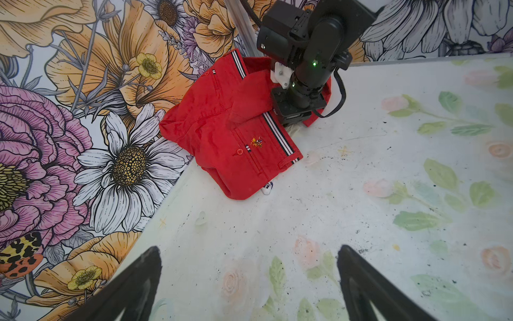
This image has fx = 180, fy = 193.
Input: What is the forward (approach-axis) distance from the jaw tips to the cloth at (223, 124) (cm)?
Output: 38.3 cm.
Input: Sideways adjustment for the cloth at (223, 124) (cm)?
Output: 6.4 cm to the left.
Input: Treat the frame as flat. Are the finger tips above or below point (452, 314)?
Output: Above.
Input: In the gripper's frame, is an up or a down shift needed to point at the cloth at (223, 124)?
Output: Down.
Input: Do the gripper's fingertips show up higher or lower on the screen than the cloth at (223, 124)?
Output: Lower.
